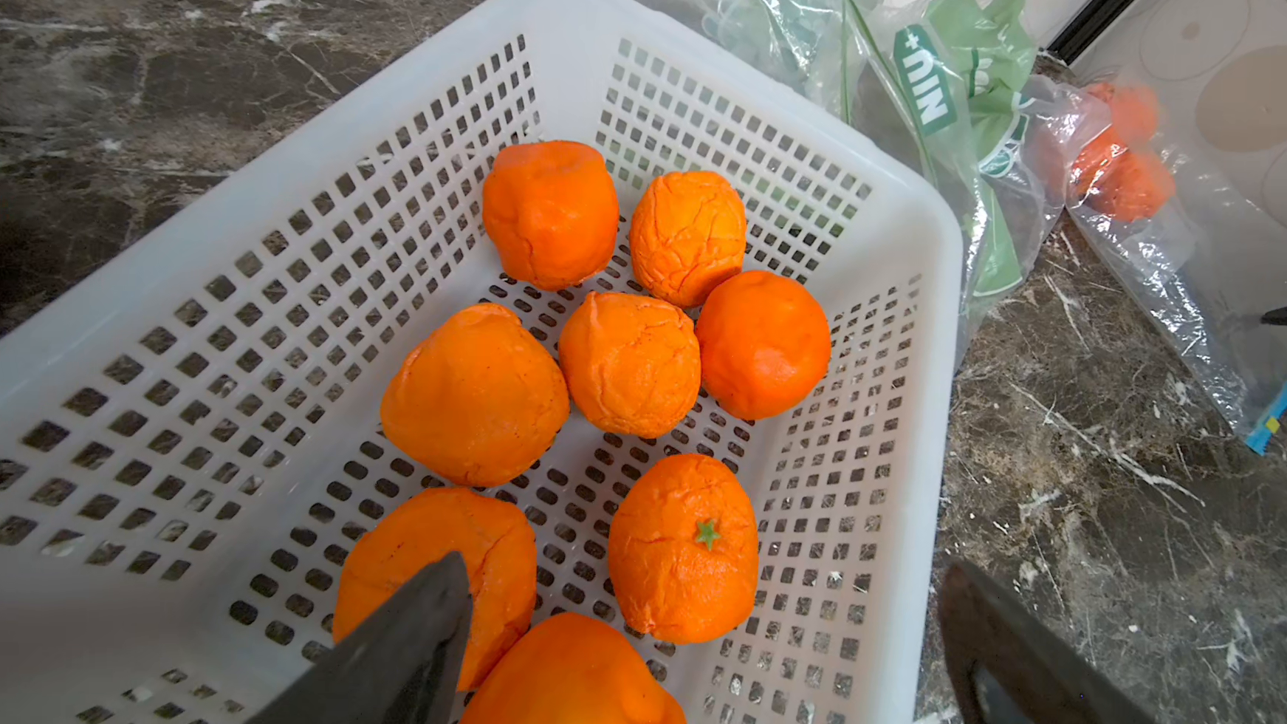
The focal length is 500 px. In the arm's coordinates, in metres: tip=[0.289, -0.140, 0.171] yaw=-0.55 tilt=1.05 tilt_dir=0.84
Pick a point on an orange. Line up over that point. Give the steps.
Orange: at (475, 408)
Where the gripper would land: (594, 614)
Error right in the image ≈ -0.058 m
Error up in the image ≈ 0.060 m
Image right, in the arm's axes = (cos(yaw), sin(yaw)) = (cos(-0.55), sin(-0.55)) = (0.853, -0.523)
Image up, in the arm's axes = (-sin(yaw), cos(yaw)) = (0.523, 0.853)
Move = error right * image right + error up * image up = -0.058 * (0.853, -0.523) + 0.060 * (0.523, 0.853) = (-0.018, 0.082) m
Target = tip + move = (0.289, -0.140) + (-0.018, 0.082) = (0.271, -0.058) m
Length of the move = sqrt((-0.018)^2 + 0.082^2) = 0.084 m
Lined up already (within 0.02 m)? 0.084 >= 0.02, so no
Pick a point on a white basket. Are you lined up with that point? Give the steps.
White basket: at (198, 467)
Where the gripper would land: (594, 614)
Error right in the image ≈ -0.147 m
Error up in the image ≈ 0.041 m
Image right, in the arm's axes = (cos(yaw), sin(yaw)) = (cos(-0.55), sin(-0.55)) = (0.853, -0.523)
Image up, in the arm's axes = (-sin(yaw), cos(yaw)) = (0.523, 0.853)
Move = error right * image right + error up * image up = -0.147 * (0.853, -0.523) + 0.041 * (0.523, 0.853) = (-0.104, 0.112) m
Target = tip + move = (0.289, -0.140) + (-0.104, 0.112) = (0.185, -0.028) m
Length of the move = sqrt((-0.104)^2 + 0.112^2) = 0.153 m
Lined up (within 0.02 m)? 0.153 >= 0.02, so no
